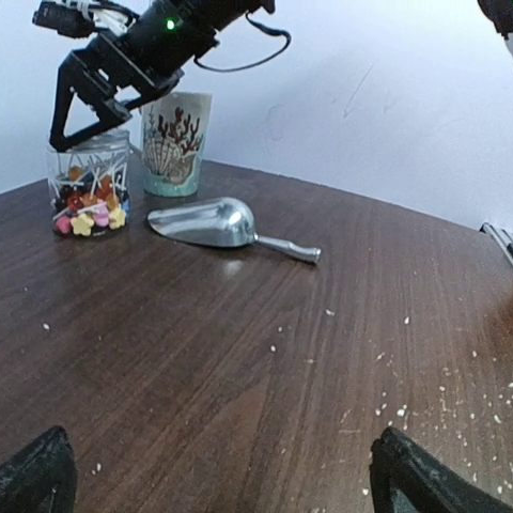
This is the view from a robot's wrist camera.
In the pointing direction, the distance still to close between the jaws and the metal scoop is 26.0 cm.
The gap between the jaw tips and the jar is about 28.9 cm.
